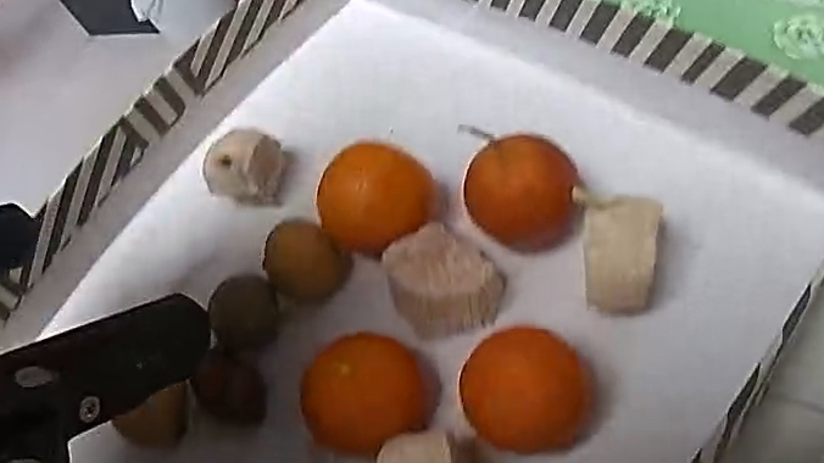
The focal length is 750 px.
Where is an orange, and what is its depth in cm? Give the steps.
Location: (527, 390)
Edges: (458, 389), (590, 389)
Size in the image = 590 - 458 = 132 px
True size ≈ 3.1 cm
Distance = focal length * true size / size in the image = 750 * 3.1 / 132 = 17.6 cm
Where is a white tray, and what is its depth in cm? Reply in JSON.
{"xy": [365, 38], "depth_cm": 27.5}
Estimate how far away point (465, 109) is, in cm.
24.4
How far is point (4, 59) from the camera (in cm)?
223.3
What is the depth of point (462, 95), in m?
0.248
